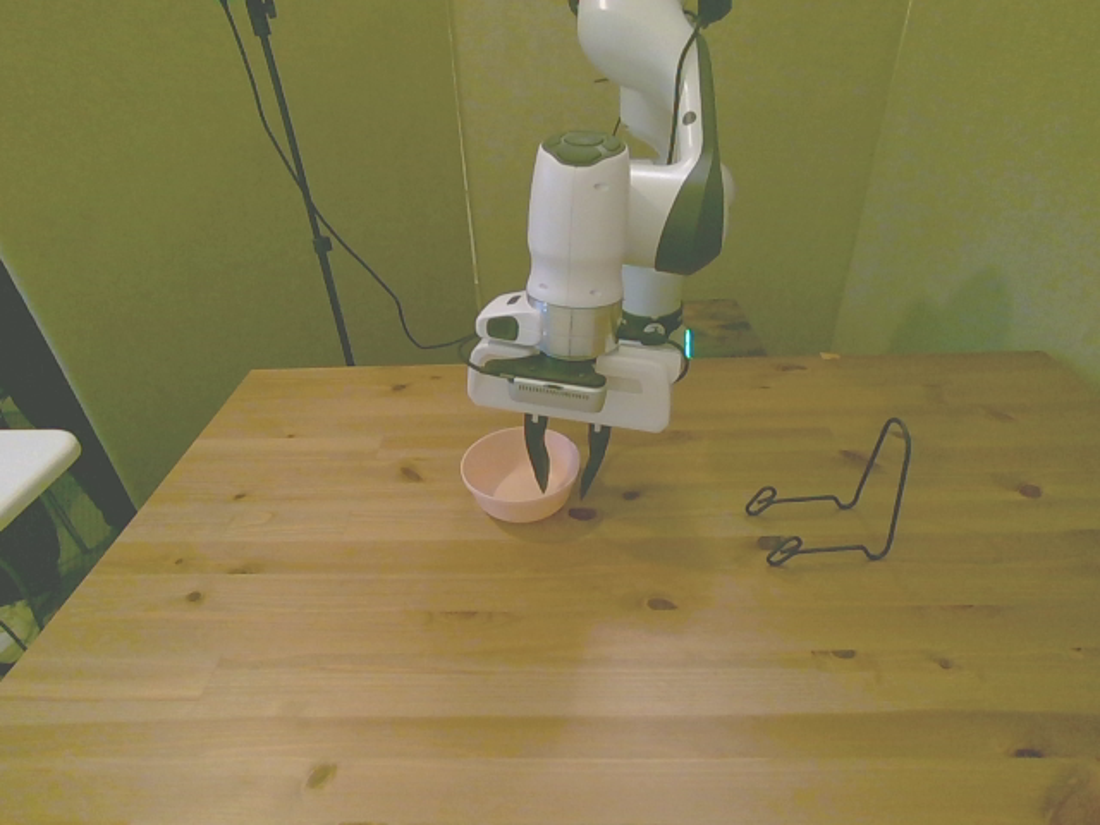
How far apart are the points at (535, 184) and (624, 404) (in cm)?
21.1
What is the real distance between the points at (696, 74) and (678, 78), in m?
0.018
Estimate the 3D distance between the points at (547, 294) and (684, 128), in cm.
22.5
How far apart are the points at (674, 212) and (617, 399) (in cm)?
17.4
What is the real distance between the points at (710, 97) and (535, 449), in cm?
37.9
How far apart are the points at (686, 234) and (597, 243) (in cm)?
10.2
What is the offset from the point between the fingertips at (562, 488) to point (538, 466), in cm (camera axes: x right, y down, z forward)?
-2.5, -2.5, -1.9
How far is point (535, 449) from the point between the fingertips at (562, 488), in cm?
5.9
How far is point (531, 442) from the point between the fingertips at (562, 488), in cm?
6.7
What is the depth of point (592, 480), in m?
0.690
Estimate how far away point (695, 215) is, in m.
0.598
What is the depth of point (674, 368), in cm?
62.0
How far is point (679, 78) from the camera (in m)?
0.659
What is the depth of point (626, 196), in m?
0.553
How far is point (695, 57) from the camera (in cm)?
65.9
